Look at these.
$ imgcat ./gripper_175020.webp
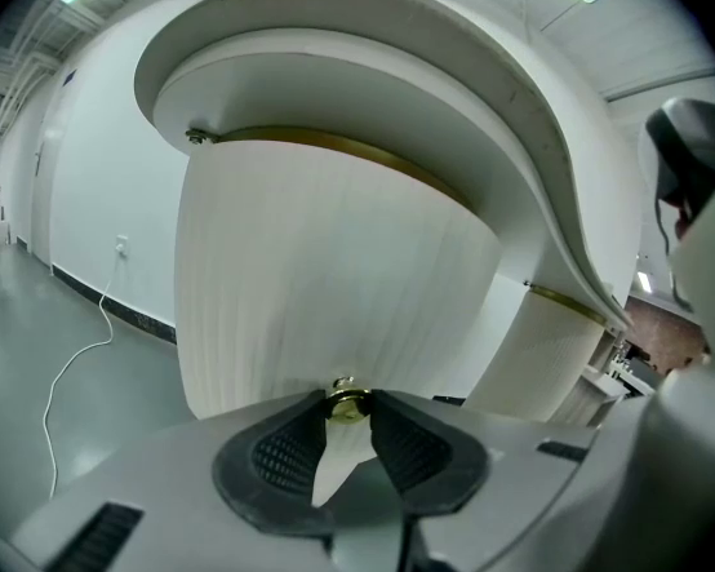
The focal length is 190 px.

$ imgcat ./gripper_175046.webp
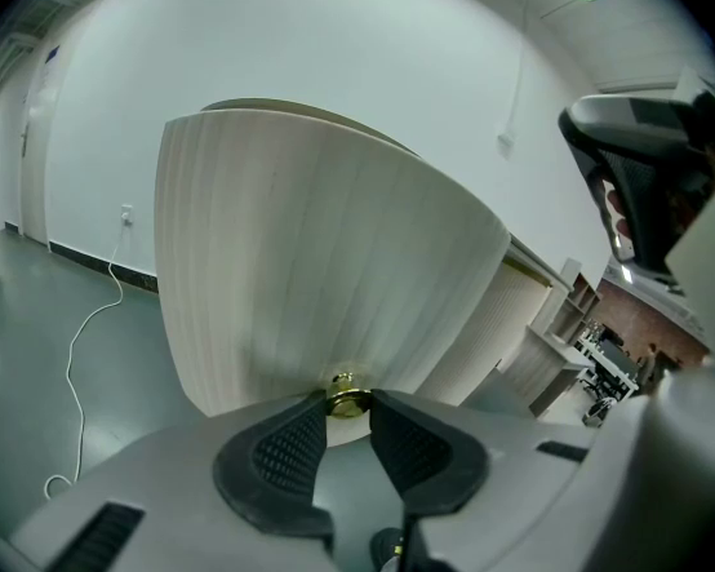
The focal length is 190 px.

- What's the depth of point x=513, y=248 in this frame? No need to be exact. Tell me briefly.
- The camera is 38 centimeters from point x=513, y=248.
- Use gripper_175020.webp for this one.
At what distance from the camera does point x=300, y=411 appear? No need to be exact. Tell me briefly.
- I'd say 8 centimeters.
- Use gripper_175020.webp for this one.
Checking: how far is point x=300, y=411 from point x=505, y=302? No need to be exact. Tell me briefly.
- Approximately 70 centimeters.
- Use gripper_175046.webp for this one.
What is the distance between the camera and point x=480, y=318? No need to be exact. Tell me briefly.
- I'd say 62 centimeters.
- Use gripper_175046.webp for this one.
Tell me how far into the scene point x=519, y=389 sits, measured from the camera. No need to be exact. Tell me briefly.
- 111 centimeters.
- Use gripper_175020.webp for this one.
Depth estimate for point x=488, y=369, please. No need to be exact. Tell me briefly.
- 58 centimeters from the camera.
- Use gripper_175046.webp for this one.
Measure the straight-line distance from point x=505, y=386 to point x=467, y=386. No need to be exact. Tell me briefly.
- Around 91 centimeters, point to point.
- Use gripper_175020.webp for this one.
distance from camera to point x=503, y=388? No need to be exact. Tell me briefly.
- It's roughly 48 centimeters from the lens.
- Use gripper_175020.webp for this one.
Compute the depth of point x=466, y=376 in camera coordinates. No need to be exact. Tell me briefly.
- Point x=466, y=376 sits about 65 centimeters away.
